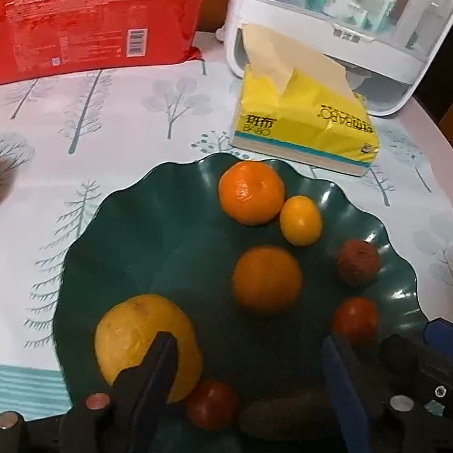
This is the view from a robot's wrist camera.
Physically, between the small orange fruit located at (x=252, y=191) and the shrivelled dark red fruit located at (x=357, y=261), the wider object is the small orange fruit.
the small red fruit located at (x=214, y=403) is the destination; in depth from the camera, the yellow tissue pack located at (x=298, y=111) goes closer
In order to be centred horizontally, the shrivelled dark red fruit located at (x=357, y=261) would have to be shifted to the left.
